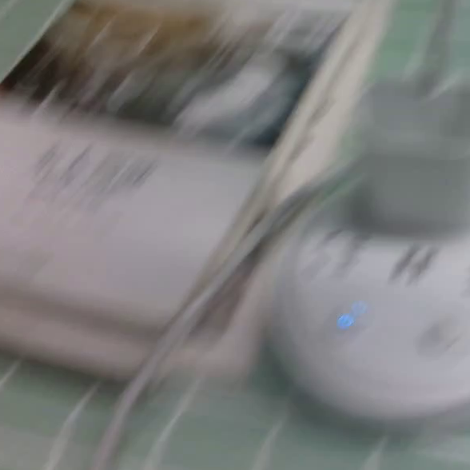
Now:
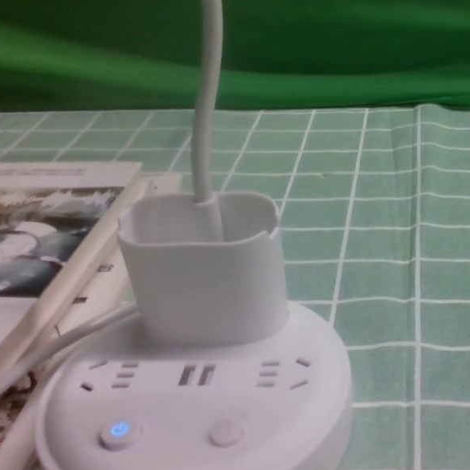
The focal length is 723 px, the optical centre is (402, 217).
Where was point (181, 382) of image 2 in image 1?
[403, 268]
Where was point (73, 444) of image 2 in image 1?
[311, 319]
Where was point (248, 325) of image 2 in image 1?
[467, 219]
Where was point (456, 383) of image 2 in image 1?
out of view
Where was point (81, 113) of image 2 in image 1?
out of view
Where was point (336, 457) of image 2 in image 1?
out of view
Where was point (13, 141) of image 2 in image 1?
out of view
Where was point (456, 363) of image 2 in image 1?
out of view
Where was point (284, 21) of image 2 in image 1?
out of view
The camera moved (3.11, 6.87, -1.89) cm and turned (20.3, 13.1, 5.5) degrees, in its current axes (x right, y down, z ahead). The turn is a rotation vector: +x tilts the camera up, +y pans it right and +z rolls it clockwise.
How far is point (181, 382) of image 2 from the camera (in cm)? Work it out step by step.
Match in image 1: (403, 268)
Lens distortion: small
With the camera's turn undone = (403, 268) rotated by (-20.3, -13.1, -5.5) degrees = (244, 558)
Shift in y = 558 - 382 = 176 px
Pixels from centre = 558 - 217 = 341 px
Depth = (focal length × move down - pixels from centre × move ahead) / shift = (723 × 6.87 - 341 × (-1.89)) / 176 = (4967.01 - (-644.49)) / 176 = 5611.5 / 176 = 31.9 cm
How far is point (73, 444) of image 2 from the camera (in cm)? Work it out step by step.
Match in image 1: (311, 319)
Lens distortion: small
With the camera's turn undone = (311, 319) rotated by (-20.3, -13.1, -5.5) degrees = (135, 643)
Shift in y = 643 - 444 = 199 px
Pixels from centre = 643 - 217 = 426 px
Depth = (focal length × move down - pixels from centre × move ahead) / shift = (723 × 6.87 - 426 × (-1.89)) / 199 = (4967.01 - (-805.14)) / 199 = 5772.15 / 199 = 29.0 cm
